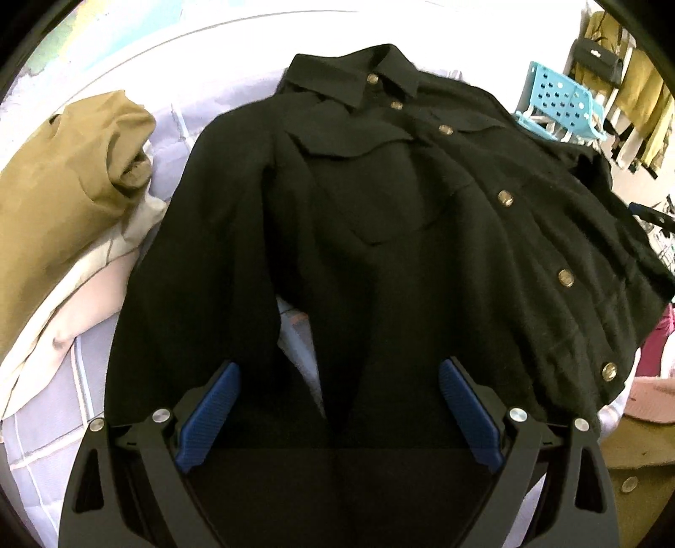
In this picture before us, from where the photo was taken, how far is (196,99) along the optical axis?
22.9cm

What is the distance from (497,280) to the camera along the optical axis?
0.428ft

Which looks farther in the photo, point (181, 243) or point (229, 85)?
point (229, 85)

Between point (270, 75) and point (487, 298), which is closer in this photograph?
point (487, 298)

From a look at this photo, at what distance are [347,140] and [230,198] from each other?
11.2cm

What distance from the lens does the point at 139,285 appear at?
120 millimetres

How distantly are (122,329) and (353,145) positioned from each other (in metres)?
0.213

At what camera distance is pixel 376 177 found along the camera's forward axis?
17.5cm

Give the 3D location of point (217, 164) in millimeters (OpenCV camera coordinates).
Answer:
(-90, -89, 162)

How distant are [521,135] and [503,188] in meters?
0.151

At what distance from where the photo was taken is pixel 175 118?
0.757 feet

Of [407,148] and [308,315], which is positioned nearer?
[308,315]

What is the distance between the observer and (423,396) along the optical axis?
0.108 meters

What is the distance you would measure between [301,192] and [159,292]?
106mm

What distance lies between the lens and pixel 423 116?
22.8cm

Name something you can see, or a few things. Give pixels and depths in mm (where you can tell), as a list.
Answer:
- tan coat (72, 181)
- black button-front jacket (414, 219): 159 mm
- cream garment (86, 272)
- turquoise plastic rack (557, 101)
- pale lilac quilted bed (55, 401)

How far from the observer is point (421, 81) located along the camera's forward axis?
0.258 meters

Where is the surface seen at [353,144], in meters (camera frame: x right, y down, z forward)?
(0.012, -0.116, 0.191)
